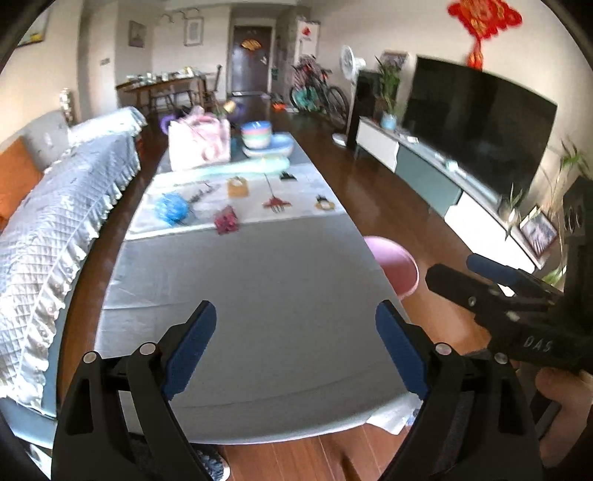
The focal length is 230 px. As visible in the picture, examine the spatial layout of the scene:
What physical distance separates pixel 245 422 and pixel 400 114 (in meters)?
1.890

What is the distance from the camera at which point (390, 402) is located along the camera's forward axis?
26.0 cm

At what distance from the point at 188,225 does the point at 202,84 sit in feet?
11.766

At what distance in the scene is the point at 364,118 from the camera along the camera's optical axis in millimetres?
1673

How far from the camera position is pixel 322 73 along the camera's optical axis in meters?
2.235

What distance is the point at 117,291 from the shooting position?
1.131 ft

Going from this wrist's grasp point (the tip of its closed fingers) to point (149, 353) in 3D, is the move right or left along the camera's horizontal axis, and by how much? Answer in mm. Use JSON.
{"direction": "left", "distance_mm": 54}

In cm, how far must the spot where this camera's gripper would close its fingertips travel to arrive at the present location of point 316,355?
23.6

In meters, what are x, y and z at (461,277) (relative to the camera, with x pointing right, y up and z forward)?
(0.101, -0.022, 0.113)

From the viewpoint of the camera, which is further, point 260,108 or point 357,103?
point 260,108

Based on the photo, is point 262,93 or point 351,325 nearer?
point 351,325

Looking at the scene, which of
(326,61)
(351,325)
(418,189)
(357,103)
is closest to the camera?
(351,325)

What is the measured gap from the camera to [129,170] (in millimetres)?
1309

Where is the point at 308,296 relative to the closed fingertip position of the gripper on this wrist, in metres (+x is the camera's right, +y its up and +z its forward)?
(0.022, -0.064, 0.266)

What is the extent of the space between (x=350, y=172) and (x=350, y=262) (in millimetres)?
1449

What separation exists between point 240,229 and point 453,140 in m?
1.339

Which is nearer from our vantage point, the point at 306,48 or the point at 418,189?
the point at 418,189

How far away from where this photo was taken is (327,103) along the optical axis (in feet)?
8.219

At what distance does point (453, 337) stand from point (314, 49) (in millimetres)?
4284

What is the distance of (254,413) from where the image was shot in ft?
0.795

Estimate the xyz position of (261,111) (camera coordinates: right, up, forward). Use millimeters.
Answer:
(-582, 2171, 3325)

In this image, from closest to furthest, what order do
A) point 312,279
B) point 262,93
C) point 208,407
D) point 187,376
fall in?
point 187,376
point 208,407
point 312,279
point 262,93

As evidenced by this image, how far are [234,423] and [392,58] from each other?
250.8 cm

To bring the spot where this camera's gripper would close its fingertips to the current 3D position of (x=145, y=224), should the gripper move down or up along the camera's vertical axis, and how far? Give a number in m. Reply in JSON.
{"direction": "up", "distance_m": 0.078}

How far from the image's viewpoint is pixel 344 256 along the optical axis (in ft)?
1.564

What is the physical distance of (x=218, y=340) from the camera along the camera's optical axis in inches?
12.54

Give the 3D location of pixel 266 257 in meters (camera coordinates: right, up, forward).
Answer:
(-0.061, -0.032, 0.457)
